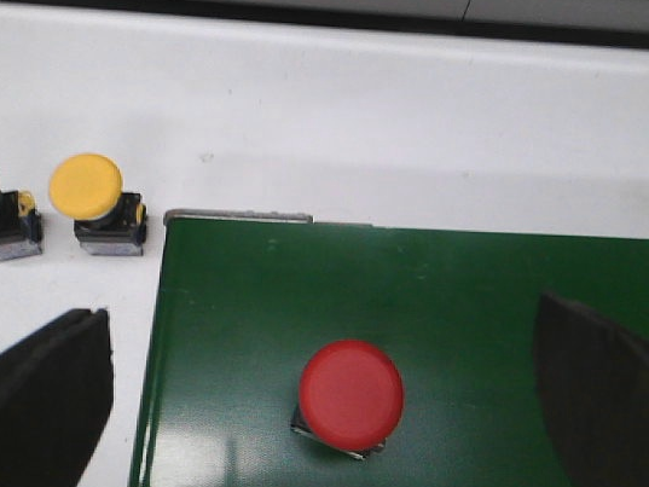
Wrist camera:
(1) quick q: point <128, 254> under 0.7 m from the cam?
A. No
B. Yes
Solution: B. Yes
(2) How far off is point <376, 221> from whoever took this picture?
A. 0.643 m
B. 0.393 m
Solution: B. 0.393 m
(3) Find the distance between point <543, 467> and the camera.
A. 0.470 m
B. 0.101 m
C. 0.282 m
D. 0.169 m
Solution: C. 0.282 m
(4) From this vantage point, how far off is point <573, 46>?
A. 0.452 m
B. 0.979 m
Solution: A. 0.452 m
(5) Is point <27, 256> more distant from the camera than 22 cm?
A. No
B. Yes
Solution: B. Yes
